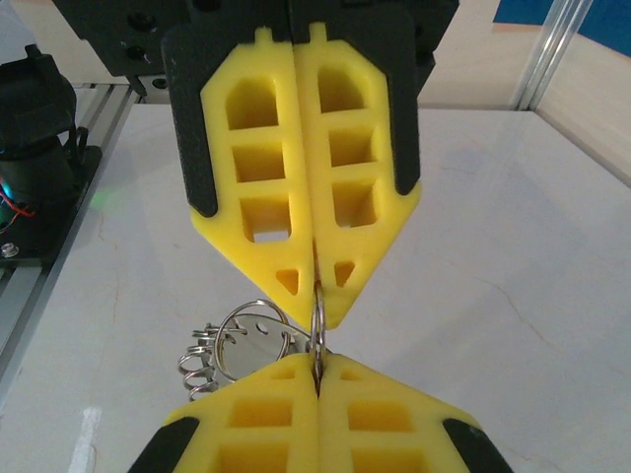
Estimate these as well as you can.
Give me the range from the camera to the point at 31,230. A rough figure will do. -> 367 millimetres
Looking at this photo, what's the depth of the point at 415,247? A rough figure will do. -> 412 millimetres
Using depth, how far is the point at 31,230 from the point at 348,402? A rough figure will do. -> 407 millimetres
Is the point at 348,402 nearer the camera than the point at 114,290, or is it the reverse? -> The point at 348,402
What's the distance from my viewpoint to the point at 381,239? A rough figure will do. -> 86 millimetres
